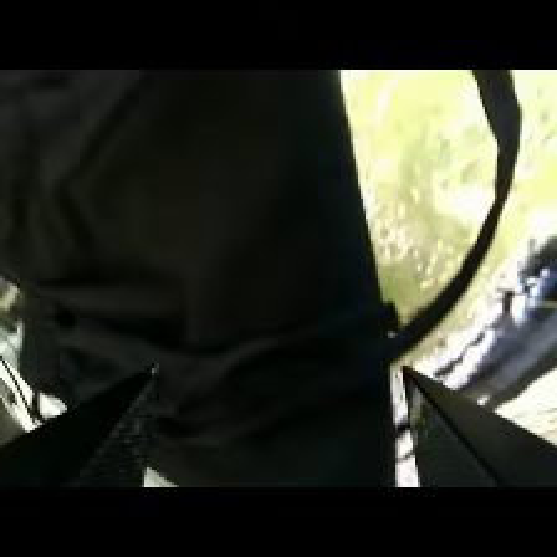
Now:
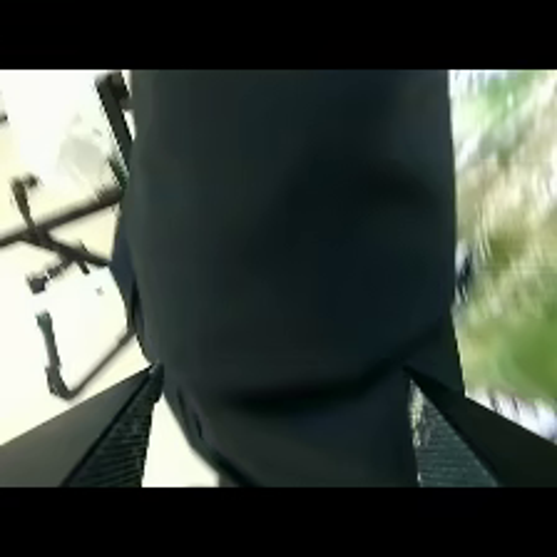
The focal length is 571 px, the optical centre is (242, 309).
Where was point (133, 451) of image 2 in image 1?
on the gripper
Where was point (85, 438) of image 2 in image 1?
on the gripper
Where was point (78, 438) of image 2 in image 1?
on the gripper
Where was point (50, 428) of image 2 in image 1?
on the gripper
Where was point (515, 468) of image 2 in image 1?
on the gripper
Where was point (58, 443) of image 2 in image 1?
on the gripper
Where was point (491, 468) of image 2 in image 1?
on the gripper
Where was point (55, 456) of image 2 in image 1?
on the gripper
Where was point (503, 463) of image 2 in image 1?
on the gripper
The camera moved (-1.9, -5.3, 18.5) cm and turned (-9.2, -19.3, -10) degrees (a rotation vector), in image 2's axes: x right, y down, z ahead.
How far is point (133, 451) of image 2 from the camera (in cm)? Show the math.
Same point in image 1: it moves with the camera, so can't triangulate
Depth by eye ≈ 15.6 cm
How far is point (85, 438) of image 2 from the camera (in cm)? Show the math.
Same point in image 1: it moves with the camera, so can't triangulate
Depth by eye ≈ 12.4 cm
